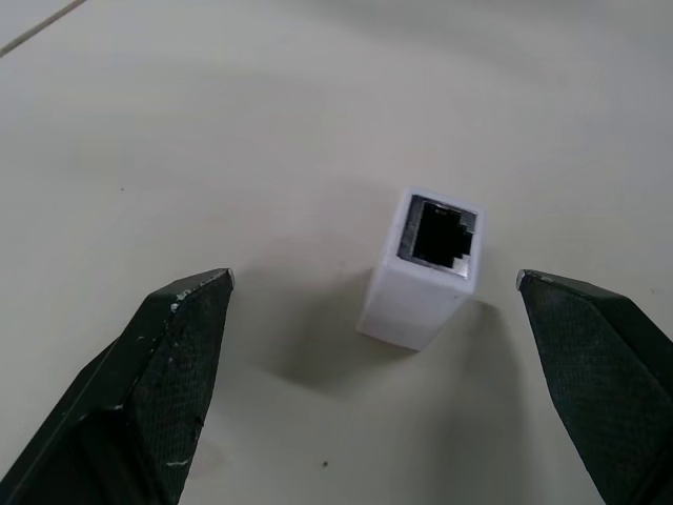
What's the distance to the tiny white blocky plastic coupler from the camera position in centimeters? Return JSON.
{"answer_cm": 8.2}
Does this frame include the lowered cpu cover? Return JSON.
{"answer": false}
